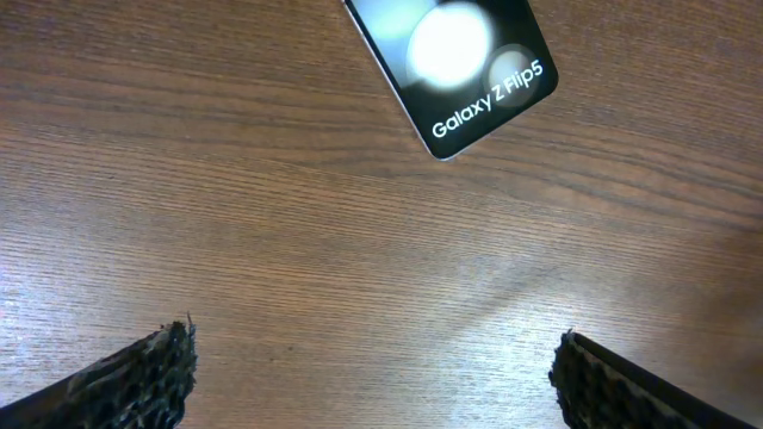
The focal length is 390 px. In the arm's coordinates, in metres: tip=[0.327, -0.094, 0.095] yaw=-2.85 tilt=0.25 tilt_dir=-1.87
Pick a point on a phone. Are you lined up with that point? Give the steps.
Phone: at (461, 54)
Where the gripper would land: (351, 228)
Gap right in the image ≈ 0.050 m
Gap up in the image ≈ 0.084 m
Image right, in the arm's axes = (cos(yaw), sin(yaw)) = (cos(-2.85), sin(-2.85)) = (-0.958, -0.287)
Image up, in the arm's axes = (-sin(yaw), cos(yaw)) = (0.287, -0.958)
Move = gap right × image right + gap up × image up = 0.050 × (-0.958, -0.287) + 0.084 × (0.287, -0.958) = (-0.024, -0.095) m
New position = tip + move = (0.327, -0.094) + (-0.024, -0.095) = (0.303, -0.189) m
Length of the move = √((-0.024)² + (-0.095)²) = 0.098 m
Lined up (within 0.02 m)? 0.098 ≥ 0.02, so no
